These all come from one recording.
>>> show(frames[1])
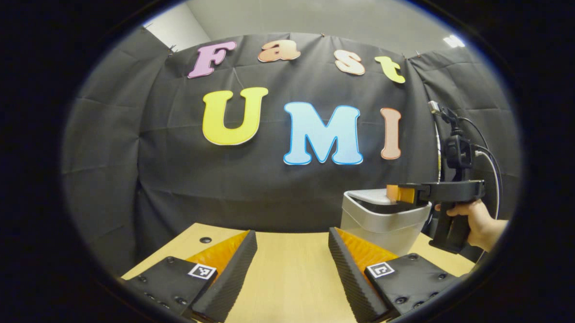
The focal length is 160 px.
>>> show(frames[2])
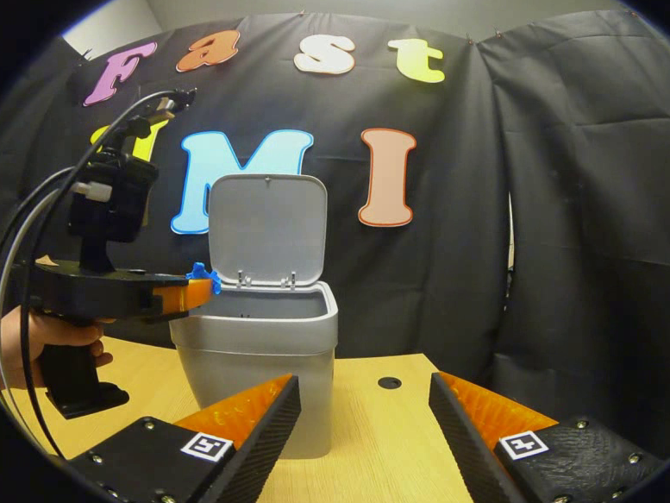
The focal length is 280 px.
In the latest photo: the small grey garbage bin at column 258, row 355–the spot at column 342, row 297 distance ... 49 cm.
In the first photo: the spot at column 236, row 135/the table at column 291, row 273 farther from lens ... The spot at column 236, row 135.
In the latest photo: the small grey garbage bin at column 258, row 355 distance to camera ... 25 cm.
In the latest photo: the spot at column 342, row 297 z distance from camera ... 73 cm.
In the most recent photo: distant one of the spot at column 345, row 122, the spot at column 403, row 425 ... The spot at column 345, row 122.
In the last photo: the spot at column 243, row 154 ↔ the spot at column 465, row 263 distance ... 67 cm.
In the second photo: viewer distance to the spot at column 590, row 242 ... 43 cm.
